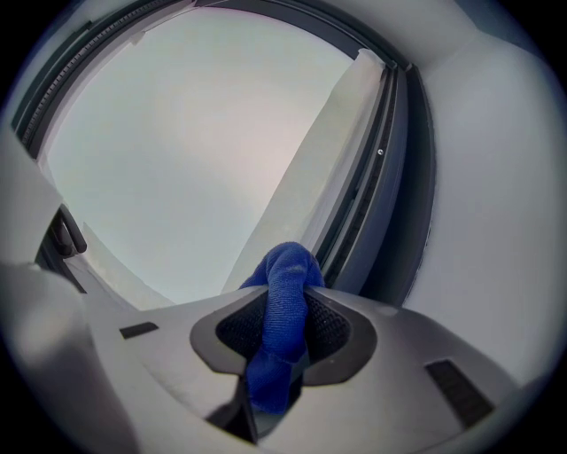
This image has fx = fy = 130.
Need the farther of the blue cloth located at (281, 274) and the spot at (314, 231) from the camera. The spot at (314, 231).
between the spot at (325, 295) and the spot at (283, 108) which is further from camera The spot at (283, 108).
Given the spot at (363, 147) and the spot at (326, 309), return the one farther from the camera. The spot at (363, 147).
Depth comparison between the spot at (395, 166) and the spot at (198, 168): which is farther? The spot at (198, 168).
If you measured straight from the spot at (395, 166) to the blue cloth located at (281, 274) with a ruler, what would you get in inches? 6.2 inches.
